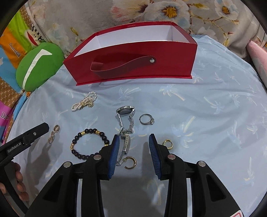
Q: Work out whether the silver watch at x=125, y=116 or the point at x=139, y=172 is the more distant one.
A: The silver watch at x=125, y=116
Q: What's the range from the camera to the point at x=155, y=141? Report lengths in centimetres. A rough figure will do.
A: About 10 centimetres
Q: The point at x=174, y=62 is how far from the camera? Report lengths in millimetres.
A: About 191 millimetres
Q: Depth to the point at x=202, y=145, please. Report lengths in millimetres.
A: About 119 millimetres
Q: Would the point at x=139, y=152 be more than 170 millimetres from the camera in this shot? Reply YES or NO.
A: NO
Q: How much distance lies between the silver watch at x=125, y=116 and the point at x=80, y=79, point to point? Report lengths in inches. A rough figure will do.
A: About 8 inches
